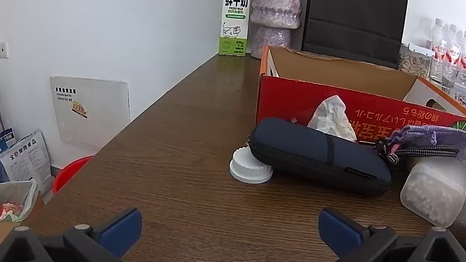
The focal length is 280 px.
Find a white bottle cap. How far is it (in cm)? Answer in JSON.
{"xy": [246, 167], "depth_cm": 24.9}
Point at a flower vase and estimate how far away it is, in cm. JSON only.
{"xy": [275, 14], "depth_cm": 63.5}
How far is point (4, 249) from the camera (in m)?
0.06
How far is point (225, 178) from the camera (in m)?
0.26
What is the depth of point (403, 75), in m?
0.48
